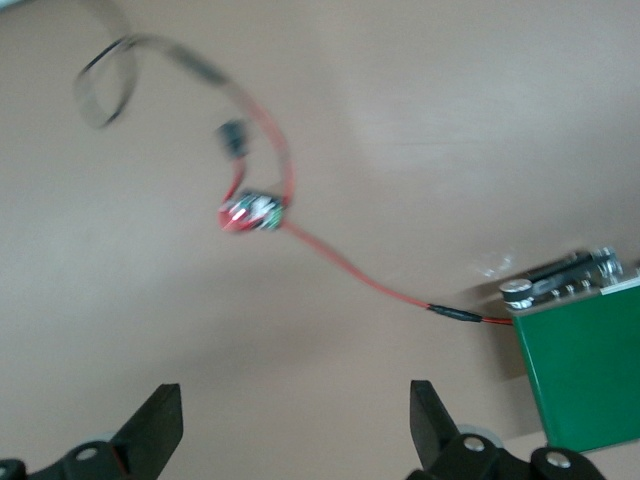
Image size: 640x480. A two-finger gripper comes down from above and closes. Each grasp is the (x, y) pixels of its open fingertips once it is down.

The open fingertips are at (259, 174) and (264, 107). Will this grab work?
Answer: No

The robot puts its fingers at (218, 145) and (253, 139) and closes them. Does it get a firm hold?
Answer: Yes

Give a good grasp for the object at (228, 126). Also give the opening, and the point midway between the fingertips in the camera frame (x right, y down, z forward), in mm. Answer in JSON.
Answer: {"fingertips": [[217, 144], [253, 133]], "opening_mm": 42, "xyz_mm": [-95, -115, 422]}

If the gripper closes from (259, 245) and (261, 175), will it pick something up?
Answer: Yes

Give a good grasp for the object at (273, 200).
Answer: [[253, 184], [254, 236]]

